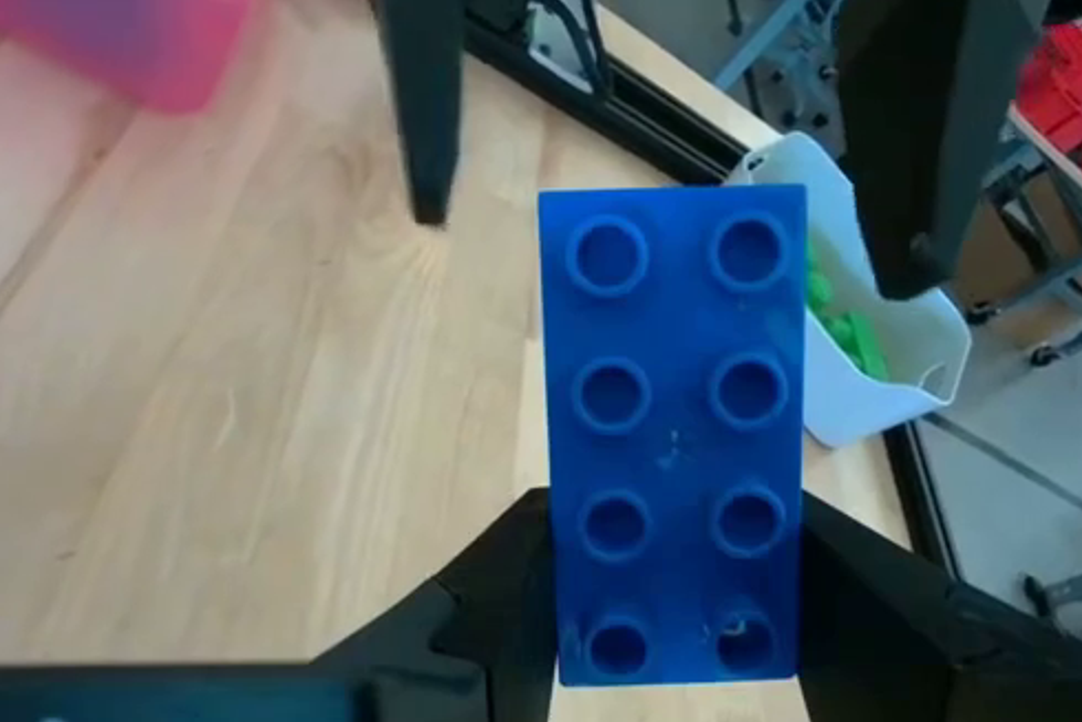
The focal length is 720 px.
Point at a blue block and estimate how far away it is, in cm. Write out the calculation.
Location: (672, 261)
Edges: (671, 188), (686, 680)
Size in the image = sqrt((686 - 671)**2 + (680 - 188)**2) = 492 px
Physical size ~ 6.1 cm
Distance from the camera = focal length * physical size / size in the image = 720 * 6.1 / 492 = 8.9 cm
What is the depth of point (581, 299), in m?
0.085
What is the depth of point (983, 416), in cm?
288.2
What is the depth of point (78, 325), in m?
0.235
